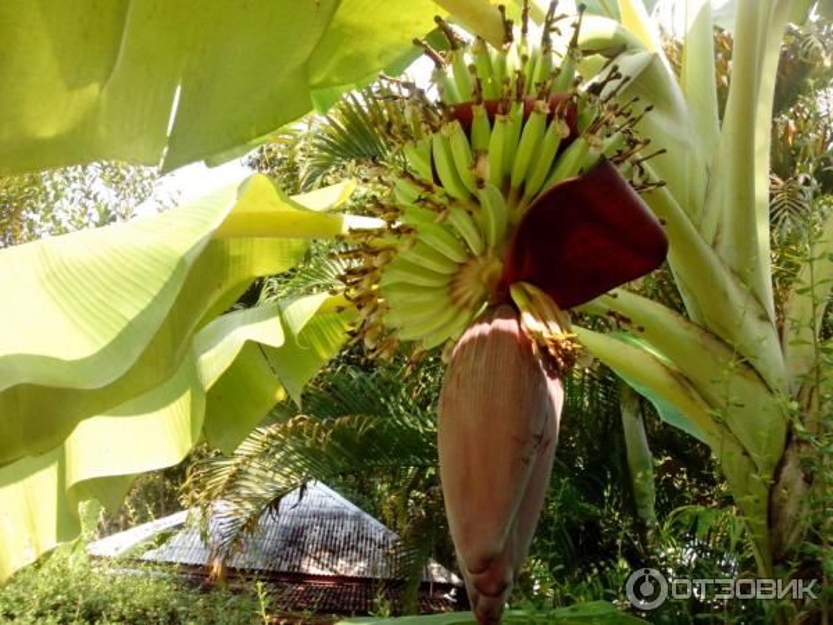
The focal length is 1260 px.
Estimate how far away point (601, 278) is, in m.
2.429
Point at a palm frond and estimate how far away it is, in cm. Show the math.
Position in the image: (356, 134)
Opposite edges: (301, 177), (400, 97)
Size in pixels = sqrt((400 - 301)**2 + (177 - 97)**2) = 127 px
Real size ~ 50.0 cm
Depth = focal length * real size / size in pixels = 1260 * 50.0 / 127 = 496.1 cm
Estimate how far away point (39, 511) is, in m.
2.833
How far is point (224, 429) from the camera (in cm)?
303.5
